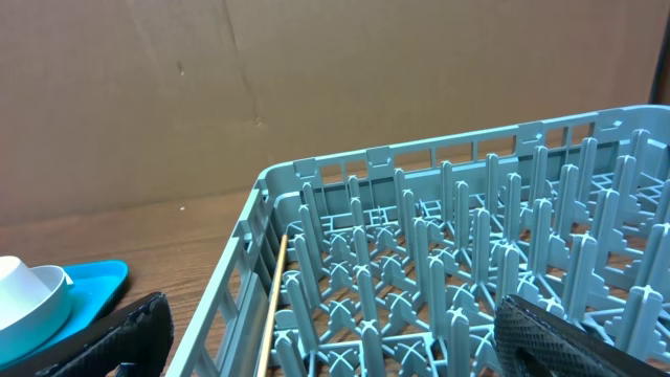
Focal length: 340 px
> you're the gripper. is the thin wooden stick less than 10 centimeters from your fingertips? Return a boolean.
false
